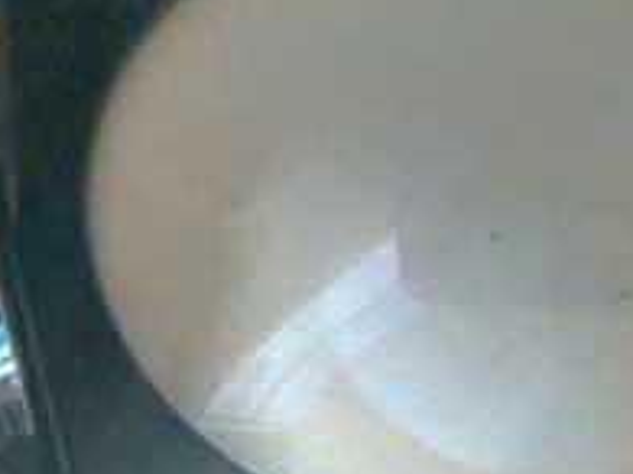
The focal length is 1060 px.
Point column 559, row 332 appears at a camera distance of 8 cm.
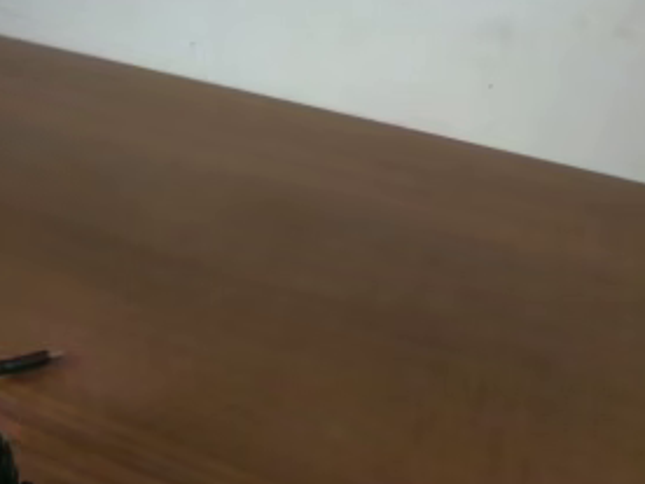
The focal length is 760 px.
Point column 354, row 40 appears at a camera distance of 62 cm.
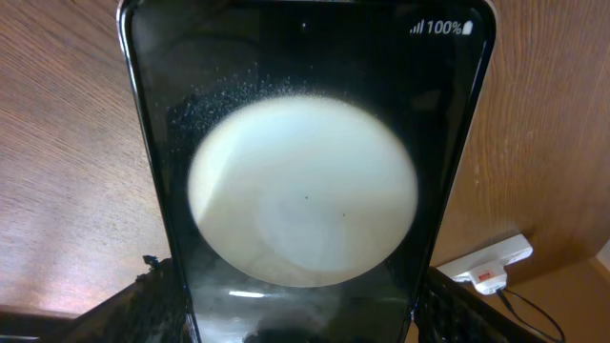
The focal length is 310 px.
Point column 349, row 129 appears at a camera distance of 7 cm.
